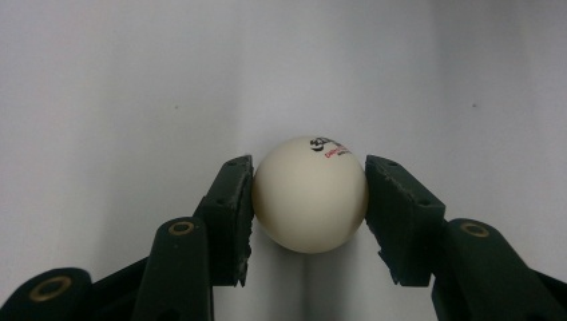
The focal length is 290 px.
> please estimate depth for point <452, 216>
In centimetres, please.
Roughly 12.0 centimetres.
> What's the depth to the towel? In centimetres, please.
I can't spot any towel.
